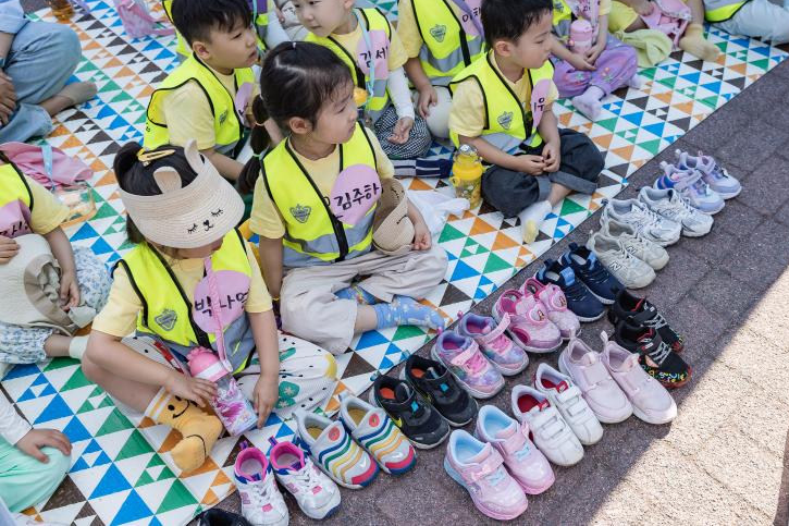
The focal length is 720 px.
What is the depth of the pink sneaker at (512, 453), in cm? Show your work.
Edge pixels: (481, 407), (550, 488)
Actual size across the view ≈ 34.1 cm
Size in the image = √((550 - 481)² + (488 - 407)²) = 106 px
Distance = focal length · actual size / size in the image = 720 · 34.1 / 106 = 231.6 cm
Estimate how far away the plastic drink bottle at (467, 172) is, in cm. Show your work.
Edge pixels: (475, 149), (470, 208)
Actual size across the view ≈ 27.3 cm
Size in the image = √((475 - 470)² + (208 - 149)²) = 59 px
Distance = focal length · actual size / size in the image = 720 · 27.3 / 59 = 333.2 cm
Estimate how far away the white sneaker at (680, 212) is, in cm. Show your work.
Edge pixels: (643, 187), (708, 233)
Actual size across the view ≈ 34.9 cm
Size in the image = √((708 - 643)² + (233 - 187)²) = 80 px
Distance = focal length · actual size / size in the image = 720 · 34.9 / 80 = 314.1 cm
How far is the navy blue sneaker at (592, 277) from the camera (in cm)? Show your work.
Edge pixels: (567, 249), (617, 298)
Actual size across the view ≈ 27.7 cm
Size in the image = √((617 - 567)² + (298 - 249)²) = 70 px
Distance = focal length · actual size / size in the image = 720 · 27.7 / 70 = 284.9 cm
